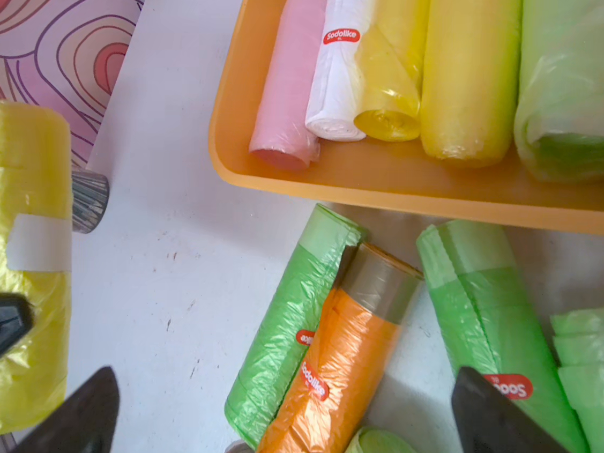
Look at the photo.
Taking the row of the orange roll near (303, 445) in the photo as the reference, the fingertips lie above it.
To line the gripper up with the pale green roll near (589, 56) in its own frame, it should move 13.1 cm right and 6.4 cm up.
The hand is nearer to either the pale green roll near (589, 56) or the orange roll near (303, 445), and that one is the orange roll.
